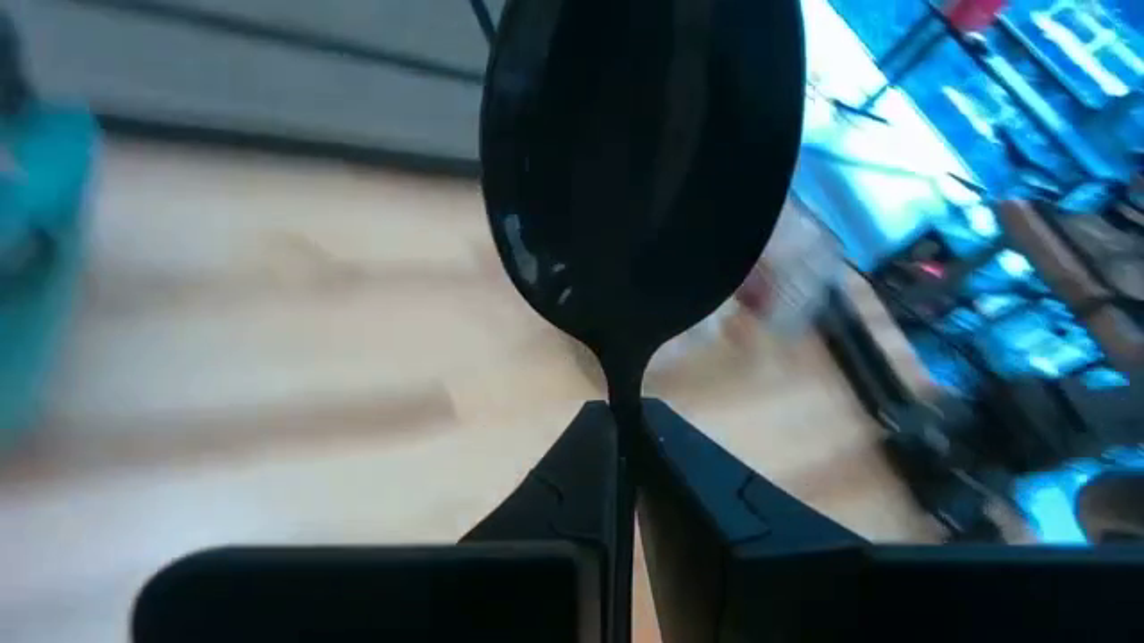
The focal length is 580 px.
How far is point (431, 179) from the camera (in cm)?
49.3
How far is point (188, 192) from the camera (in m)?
0.373
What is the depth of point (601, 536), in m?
0.060
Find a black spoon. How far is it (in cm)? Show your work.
Position in the image: (637, 161)
Edges: (488, 219), (778, 219)
Apparent span = 778 - 488 = 290 px
Physical span: about 4.7 cm
Distance from the camera = focal length * physical span / apparent span = 580 * 4.7 / 290 = 9.4 cm
